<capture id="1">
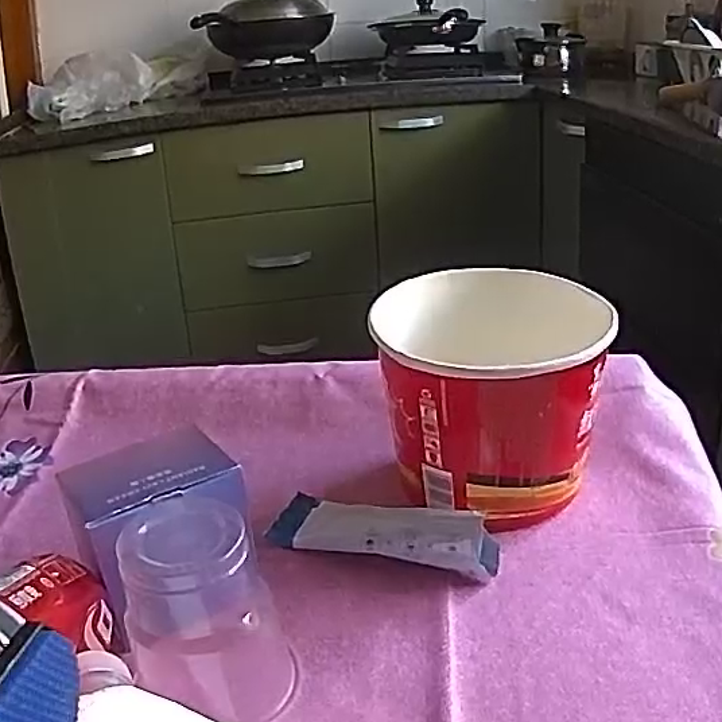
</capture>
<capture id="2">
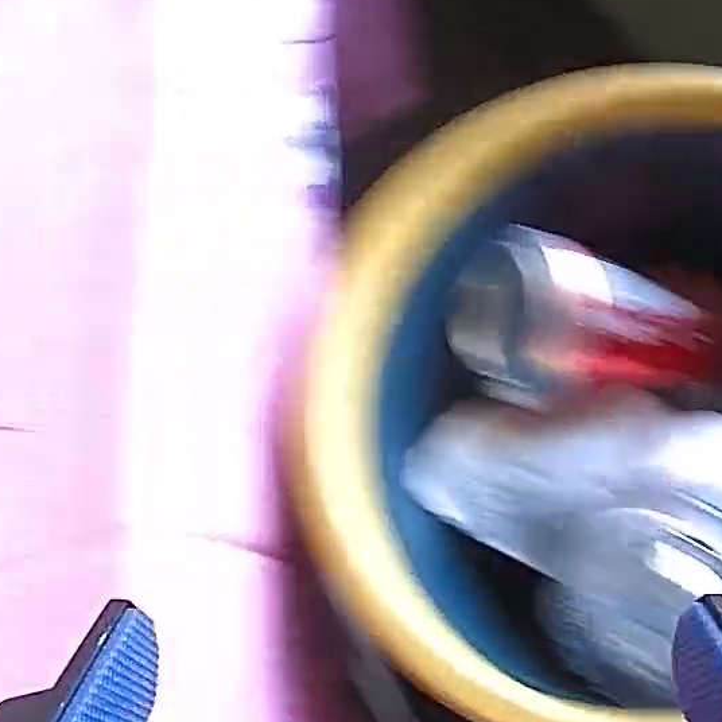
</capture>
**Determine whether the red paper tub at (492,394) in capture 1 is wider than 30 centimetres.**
no

